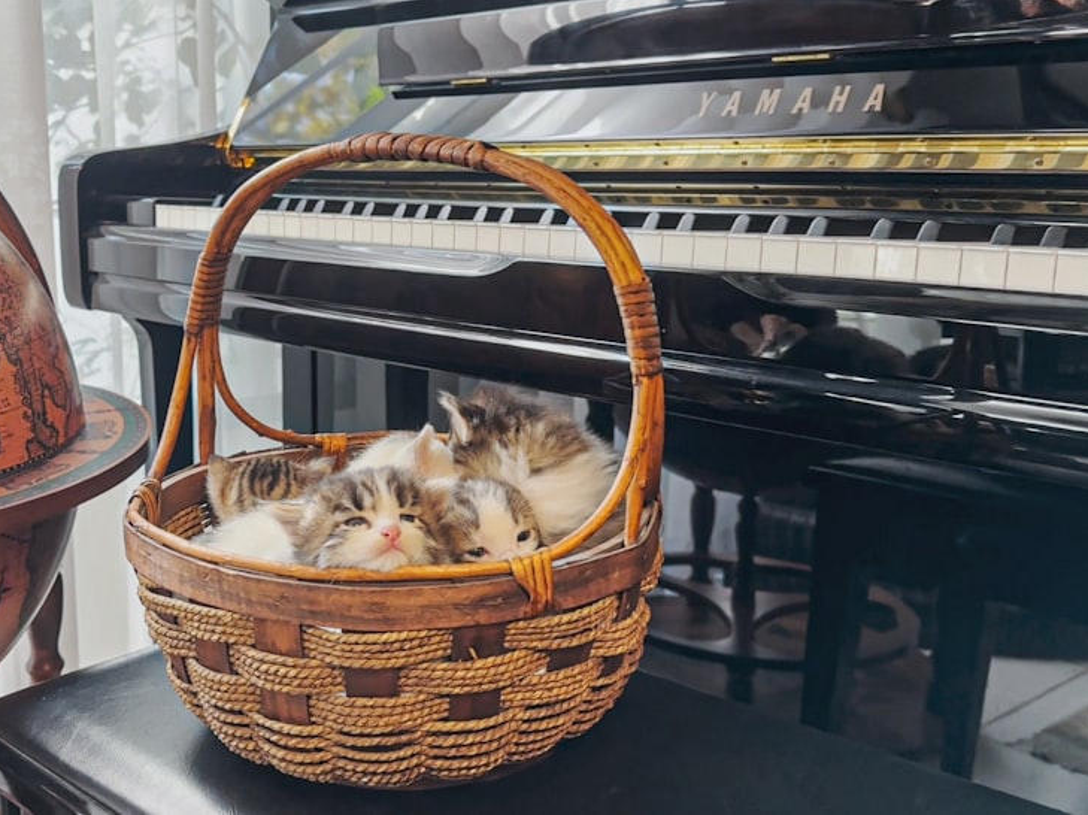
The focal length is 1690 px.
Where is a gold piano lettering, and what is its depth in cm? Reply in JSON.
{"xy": [800, 103], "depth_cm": 138.1}
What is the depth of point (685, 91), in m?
1.475
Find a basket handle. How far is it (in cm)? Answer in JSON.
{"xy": [463, 155], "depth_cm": 111.7}
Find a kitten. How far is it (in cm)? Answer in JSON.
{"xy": [532, 454], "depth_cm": 122.4}
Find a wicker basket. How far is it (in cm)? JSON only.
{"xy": [415, 621], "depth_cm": 101.7}
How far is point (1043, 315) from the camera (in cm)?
111.4
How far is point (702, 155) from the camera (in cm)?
142.4
